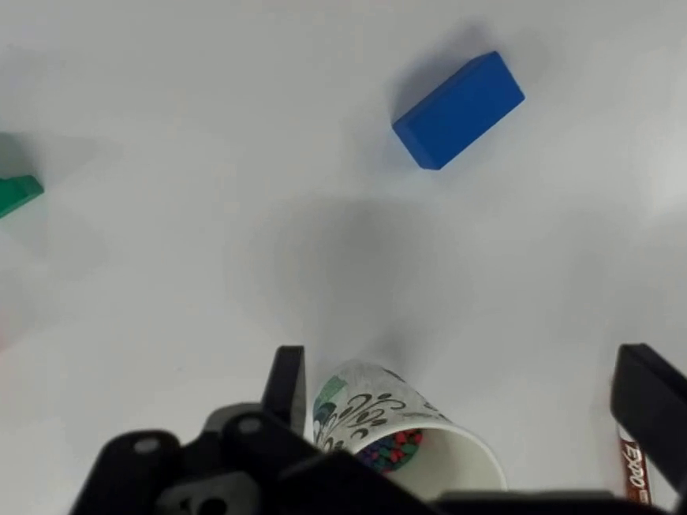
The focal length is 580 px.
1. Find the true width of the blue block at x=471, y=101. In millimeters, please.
Best guess: 34 mm.
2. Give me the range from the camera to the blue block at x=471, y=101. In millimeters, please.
Roughly 291 mm.
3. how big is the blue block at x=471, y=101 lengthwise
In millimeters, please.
Best guess, 62 mm.
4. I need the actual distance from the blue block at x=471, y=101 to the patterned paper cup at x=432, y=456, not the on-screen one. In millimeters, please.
Best guess: 188 mm.
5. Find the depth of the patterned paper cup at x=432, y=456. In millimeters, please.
315 mm or so.
